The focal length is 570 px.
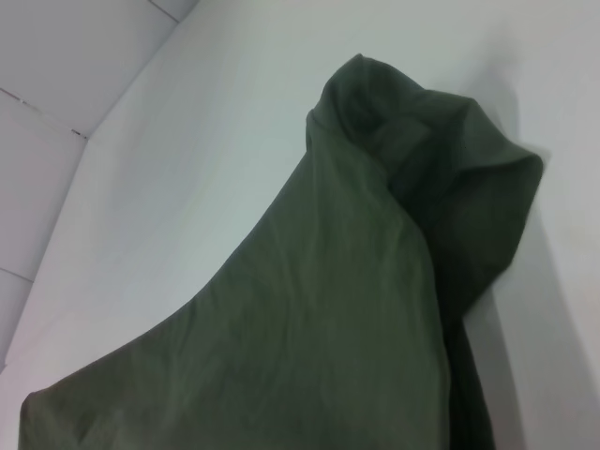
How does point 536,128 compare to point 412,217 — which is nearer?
point 536,128

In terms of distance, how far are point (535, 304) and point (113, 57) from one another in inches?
43.04

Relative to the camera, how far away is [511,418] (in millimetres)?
219

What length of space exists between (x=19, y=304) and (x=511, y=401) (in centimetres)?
103.6

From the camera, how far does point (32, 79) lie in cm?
119.0

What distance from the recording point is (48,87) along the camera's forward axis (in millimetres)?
1204

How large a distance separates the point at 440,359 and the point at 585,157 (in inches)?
4.24

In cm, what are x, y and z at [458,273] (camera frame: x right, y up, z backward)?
(7.4, -2.2, -27.6)

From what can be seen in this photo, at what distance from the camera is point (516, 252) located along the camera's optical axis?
25.5cm

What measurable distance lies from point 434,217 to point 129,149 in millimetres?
758

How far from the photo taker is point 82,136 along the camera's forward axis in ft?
4.265

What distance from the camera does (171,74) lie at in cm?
96.7

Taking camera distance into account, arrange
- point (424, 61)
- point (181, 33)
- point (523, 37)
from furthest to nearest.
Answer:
1. point (181, 33)
2. point (424, 61)
3. point (523, 37)

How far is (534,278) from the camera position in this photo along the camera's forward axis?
0.240 meters

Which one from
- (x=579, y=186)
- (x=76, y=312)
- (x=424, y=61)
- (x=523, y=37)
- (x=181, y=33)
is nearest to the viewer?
(x=579, y=186)

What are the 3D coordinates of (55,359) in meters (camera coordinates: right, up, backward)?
(-0.319, -0.169, -0.733)

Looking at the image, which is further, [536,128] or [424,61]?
[424,61]

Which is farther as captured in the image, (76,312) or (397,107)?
(76,312)

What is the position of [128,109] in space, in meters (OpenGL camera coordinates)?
(-0.343, 0.230, -1.109)

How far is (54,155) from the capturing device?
1.241 meters

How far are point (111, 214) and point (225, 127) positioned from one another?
314 millimetres

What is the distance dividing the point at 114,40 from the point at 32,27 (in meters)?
0.155

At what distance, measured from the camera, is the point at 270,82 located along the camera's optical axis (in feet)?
1.946
